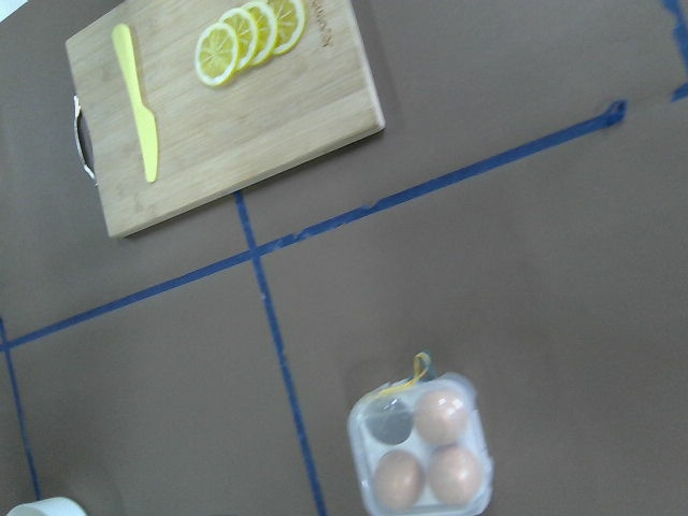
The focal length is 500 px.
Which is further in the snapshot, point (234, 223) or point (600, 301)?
point (234, 223)

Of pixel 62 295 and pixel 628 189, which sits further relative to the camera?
pixel 62 295

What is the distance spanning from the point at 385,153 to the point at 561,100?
0.153 meters

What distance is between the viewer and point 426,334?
45.0cm

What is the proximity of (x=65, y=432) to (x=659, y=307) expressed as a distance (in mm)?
662

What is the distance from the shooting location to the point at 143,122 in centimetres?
53.9

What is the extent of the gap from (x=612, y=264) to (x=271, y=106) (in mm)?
333

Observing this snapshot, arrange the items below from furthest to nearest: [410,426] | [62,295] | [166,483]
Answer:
[62,295]
[166,483]
[410,426]

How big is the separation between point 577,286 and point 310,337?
24.7cm

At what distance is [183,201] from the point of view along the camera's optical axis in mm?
523

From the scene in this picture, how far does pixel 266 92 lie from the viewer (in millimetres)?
484

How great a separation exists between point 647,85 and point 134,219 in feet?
1.650

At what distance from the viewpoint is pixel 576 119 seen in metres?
0.401

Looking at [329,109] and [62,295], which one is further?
[62,295]

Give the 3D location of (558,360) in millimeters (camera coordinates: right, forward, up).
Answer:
(176, 410, -86)

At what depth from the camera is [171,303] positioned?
55.4 centimetres

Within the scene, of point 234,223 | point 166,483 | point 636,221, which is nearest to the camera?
point 636,221

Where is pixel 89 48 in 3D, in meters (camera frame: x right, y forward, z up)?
(-0.293, 0.569, 0.238)

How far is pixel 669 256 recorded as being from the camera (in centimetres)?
38.0

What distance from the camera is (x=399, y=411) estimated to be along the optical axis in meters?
0.429

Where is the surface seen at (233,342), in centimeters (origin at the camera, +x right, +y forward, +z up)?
(-11.8, 52.5, -9.1)

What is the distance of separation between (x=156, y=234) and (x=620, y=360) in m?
0.473

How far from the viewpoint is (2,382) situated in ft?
2.160
